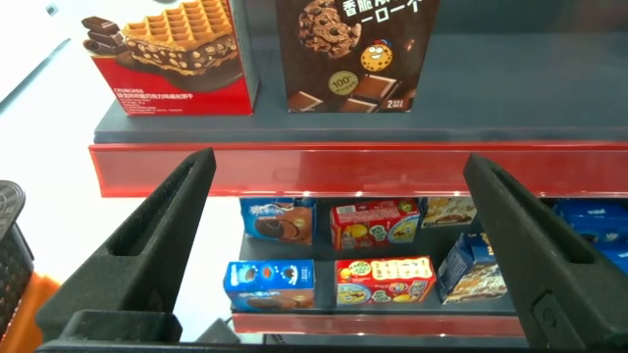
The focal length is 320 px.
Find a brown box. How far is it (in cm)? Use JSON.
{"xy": [354, 40], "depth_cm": 19.4}
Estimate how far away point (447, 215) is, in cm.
57.4
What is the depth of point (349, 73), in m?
0.21
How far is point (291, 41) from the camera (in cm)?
19.6
